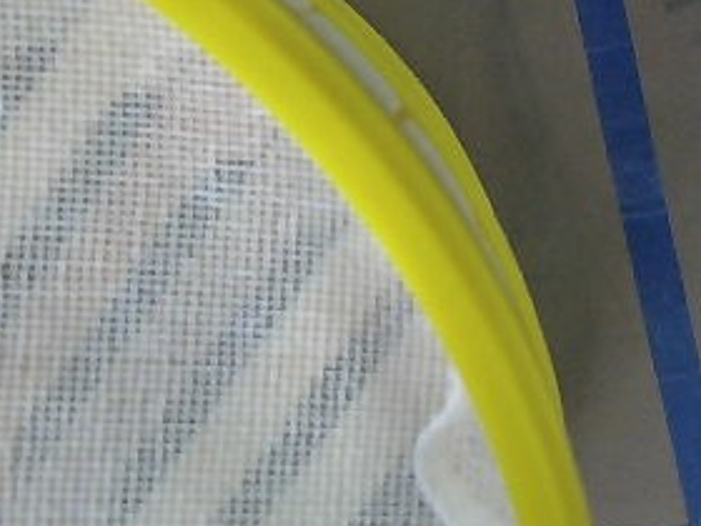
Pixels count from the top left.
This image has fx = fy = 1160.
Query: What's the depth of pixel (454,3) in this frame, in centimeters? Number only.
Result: 23.5
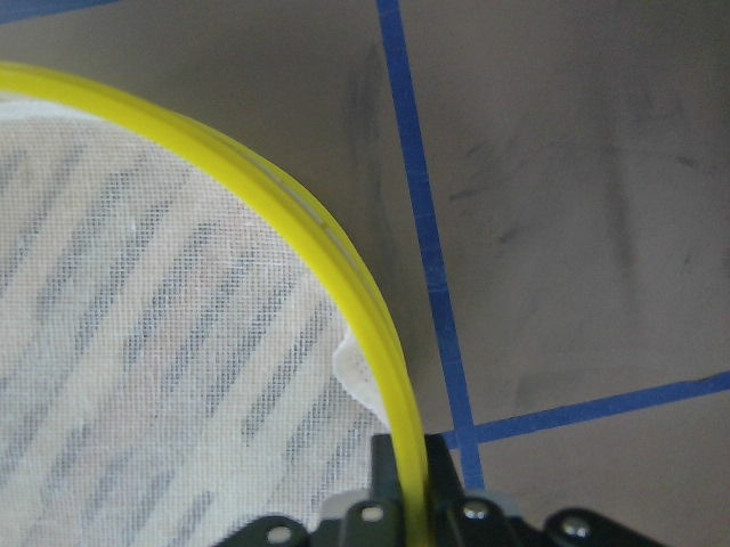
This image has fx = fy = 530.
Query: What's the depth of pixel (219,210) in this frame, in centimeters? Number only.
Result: 18.4
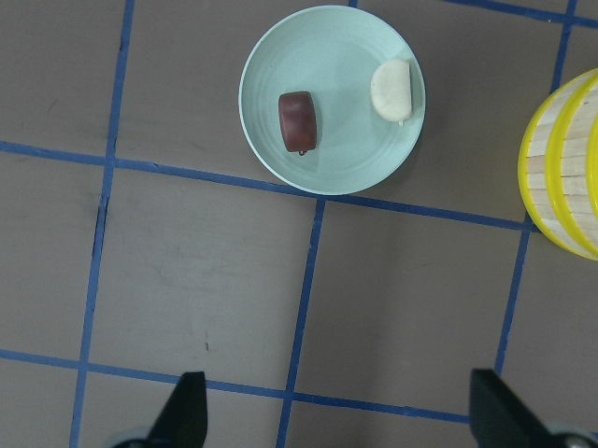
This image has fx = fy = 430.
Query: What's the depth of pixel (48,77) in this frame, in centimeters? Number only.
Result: 47.6
